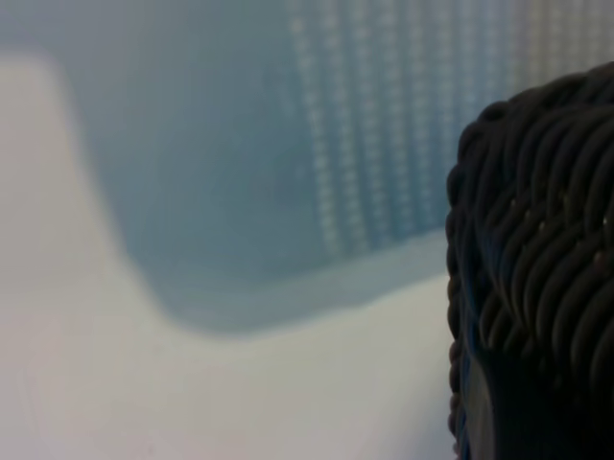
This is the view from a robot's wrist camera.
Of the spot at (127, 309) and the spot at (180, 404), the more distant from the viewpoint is the spot at (180, 404).
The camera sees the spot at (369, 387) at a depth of 0.298 m.
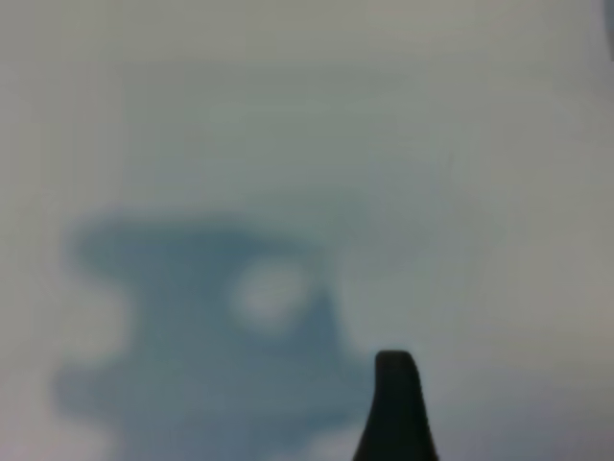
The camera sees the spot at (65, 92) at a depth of 0.315 m.
